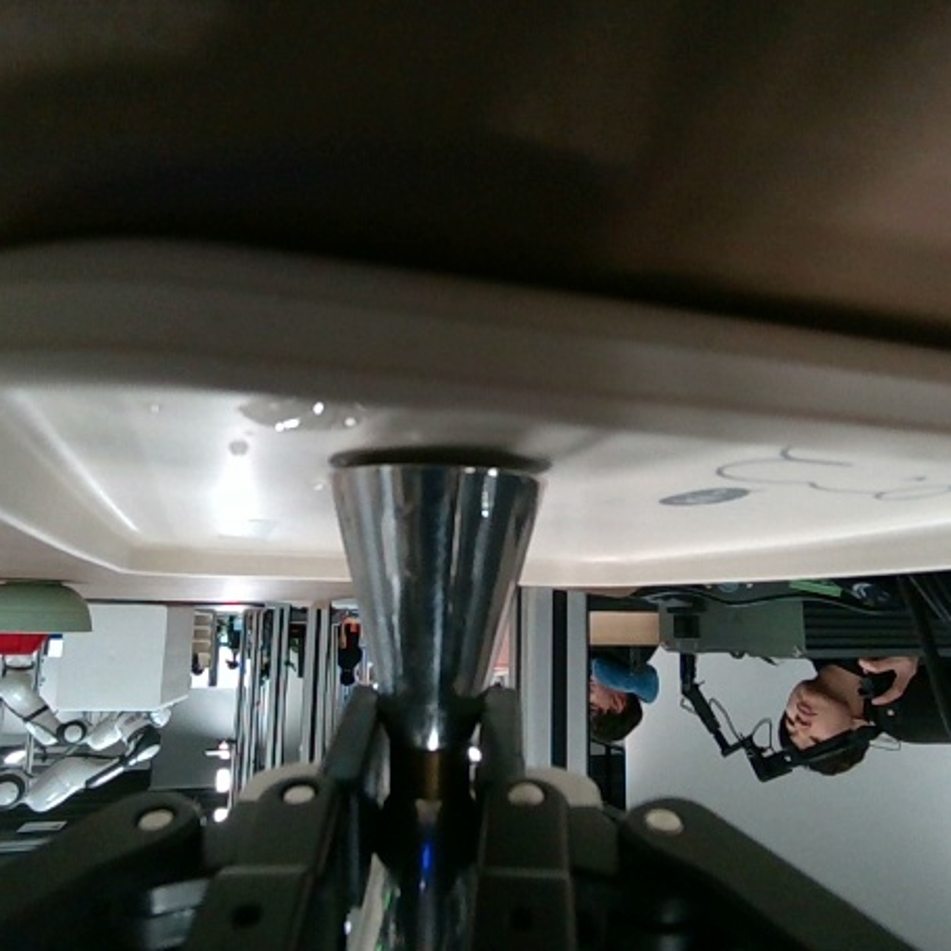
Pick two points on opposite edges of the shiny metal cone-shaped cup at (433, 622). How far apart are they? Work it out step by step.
Physical size ≈ 5.0 cm
Opposite edges: (430, 750), (438, 456)
Size in pixels = √((438 − 430)² + (750 − 456)²) = 294 px
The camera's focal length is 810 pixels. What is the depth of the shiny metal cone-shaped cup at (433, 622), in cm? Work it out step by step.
Depth = focal length × physical size ÷ size in pixels = 810 × 5.0 ÷ 294 = 13.8 cm
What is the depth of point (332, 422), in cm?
12.0
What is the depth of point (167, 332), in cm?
6.4
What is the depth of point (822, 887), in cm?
9.7
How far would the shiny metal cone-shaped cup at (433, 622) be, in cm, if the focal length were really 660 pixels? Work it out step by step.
Depth = focal length × physical size ÷ size in pixels = 660 × 5.0 ÷ 294 = 11.2 cm
